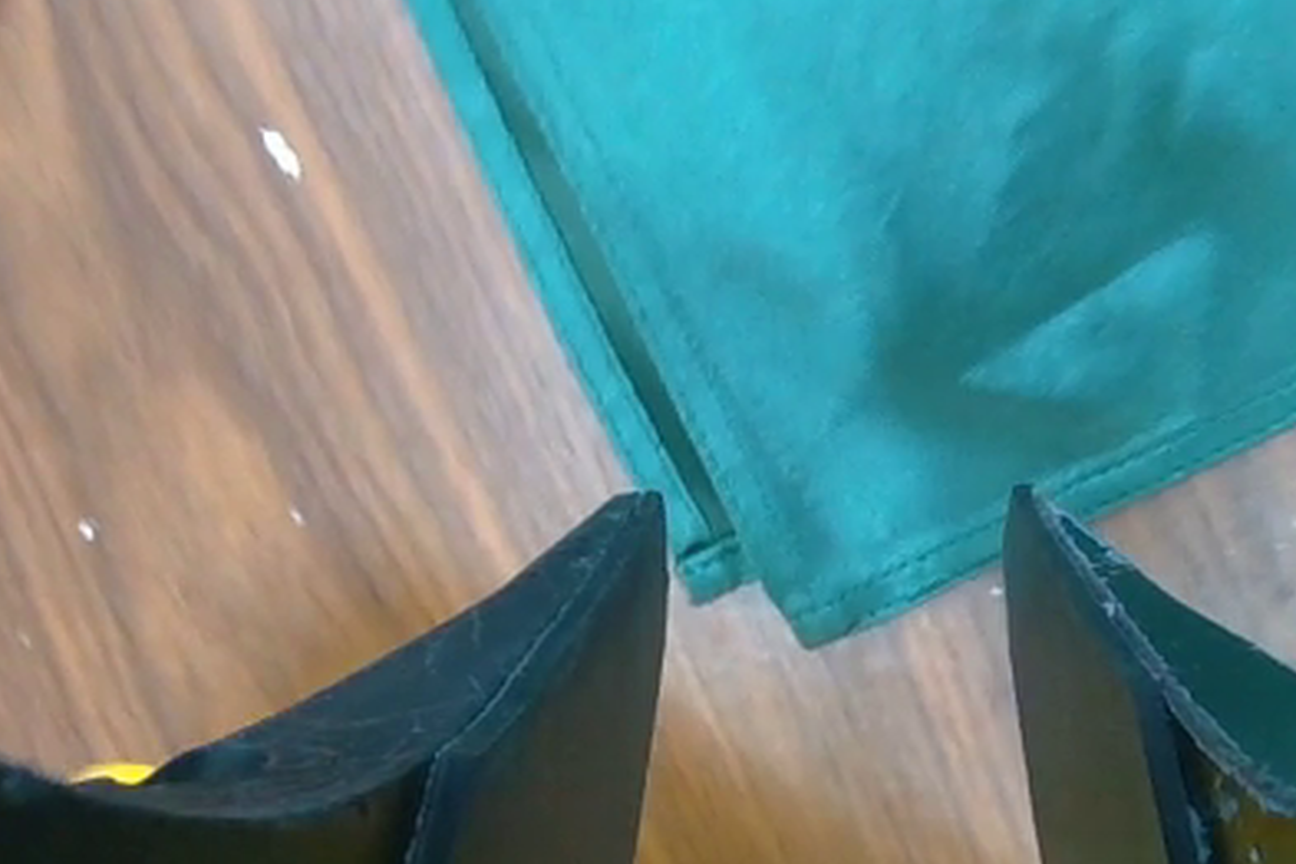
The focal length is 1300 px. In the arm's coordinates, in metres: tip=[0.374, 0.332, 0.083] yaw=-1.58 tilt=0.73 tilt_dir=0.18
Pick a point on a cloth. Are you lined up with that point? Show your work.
Cloth: pixel (1040, 14)
Spot straight below the gripper: (904, 407)
Error right in the image ≈ 0.021 m
Error up in the image ≈ 0.063 m
Image right, in the arm's axes = (cos(yaw), sin(yaw)) = (cos(-1.58), sin(-1.58)) = (-0.009, -1.000)
Image up, in the arm's axes = (-sin(yaw), cos(yaw)) = (1.000, -0.009)
Move = error right · image right + error up · image up = 0.021 · (-0.009, -1.000) + 0.063 · (1.000, -0.009) = (0.063, -0.022) m
Target = tip + move = (0.374, 0.332) + (0.063, -0.022) = (0.437, 0.310) m
Distance to move = √(0.063² + (-0.022)²) = 0.067 m
Lined up (within 0.02 m)? 0.067 ≥ 0.02, so no
